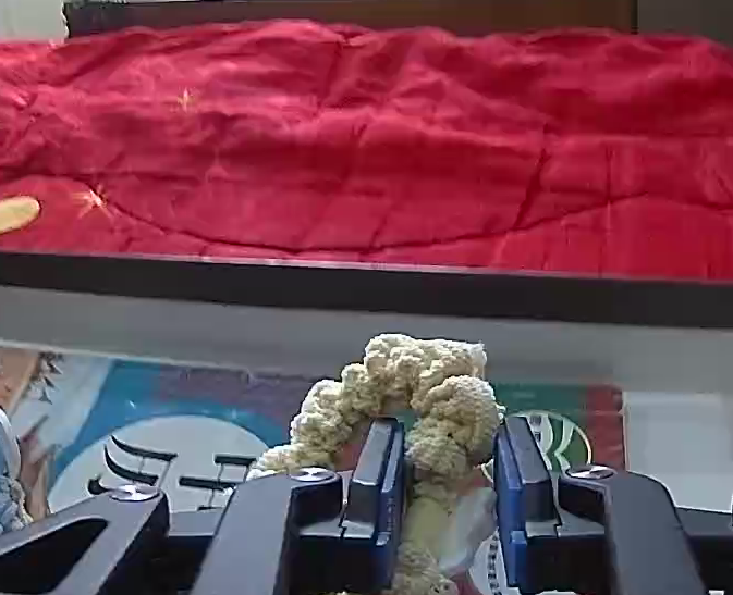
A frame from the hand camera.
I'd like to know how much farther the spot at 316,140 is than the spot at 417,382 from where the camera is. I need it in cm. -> Roughly 21.6 centimeters farther from the camera.
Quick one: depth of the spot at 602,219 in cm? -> Close to 30.9 centimeters.
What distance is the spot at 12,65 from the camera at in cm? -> Depth: 48.5 centimeters.
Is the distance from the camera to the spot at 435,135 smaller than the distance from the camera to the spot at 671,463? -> no
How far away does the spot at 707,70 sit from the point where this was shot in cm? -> Estimated at 39.3 centimeters.
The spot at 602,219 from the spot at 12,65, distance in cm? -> 39.1 centimeters or so.
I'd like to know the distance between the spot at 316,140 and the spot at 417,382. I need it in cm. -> That's roughly 23.5 centimeters.
